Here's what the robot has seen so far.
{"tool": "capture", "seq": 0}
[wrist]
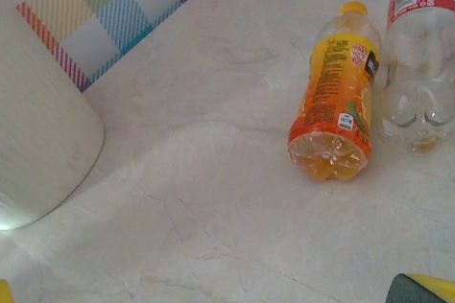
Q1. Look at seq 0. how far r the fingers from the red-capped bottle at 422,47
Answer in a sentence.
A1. I estimate 30.5 centimetres.

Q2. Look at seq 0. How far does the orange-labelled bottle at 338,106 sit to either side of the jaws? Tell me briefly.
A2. 11.0 centimetres right, roughly.

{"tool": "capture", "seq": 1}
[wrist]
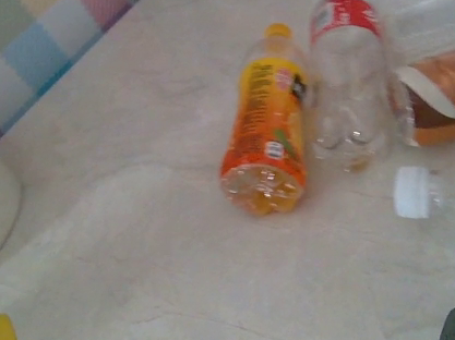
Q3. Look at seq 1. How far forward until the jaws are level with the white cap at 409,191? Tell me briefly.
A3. Roughly 15.9 centimetres.

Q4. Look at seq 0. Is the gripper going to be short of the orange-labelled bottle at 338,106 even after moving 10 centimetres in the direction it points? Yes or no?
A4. yes

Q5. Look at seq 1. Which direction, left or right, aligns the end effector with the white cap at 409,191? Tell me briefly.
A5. Right, as far as I can tell.

